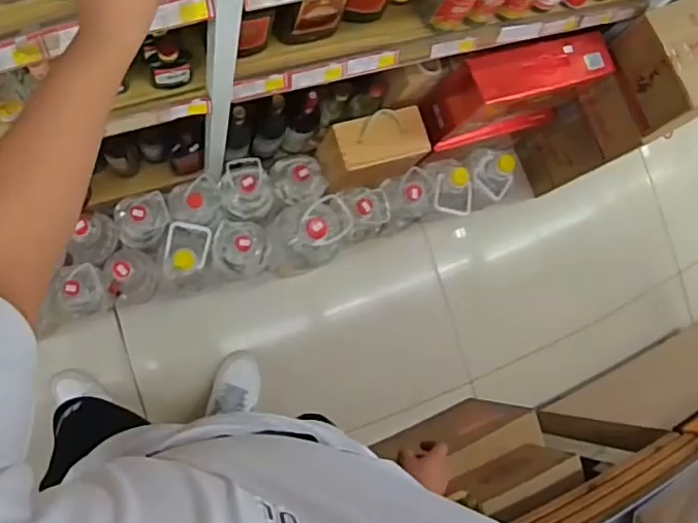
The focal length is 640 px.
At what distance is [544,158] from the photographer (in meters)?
1.65

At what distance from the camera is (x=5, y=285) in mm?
372

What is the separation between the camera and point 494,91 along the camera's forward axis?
1.14 metres

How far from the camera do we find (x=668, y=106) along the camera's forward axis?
3.828 ft

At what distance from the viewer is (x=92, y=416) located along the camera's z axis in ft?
2.99

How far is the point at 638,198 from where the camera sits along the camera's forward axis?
194.3cm

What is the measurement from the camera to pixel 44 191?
15.58 inches

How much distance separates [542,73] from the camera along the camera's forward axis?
1.18 meters

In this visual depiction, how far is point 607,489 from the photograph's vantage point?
0.94 meters
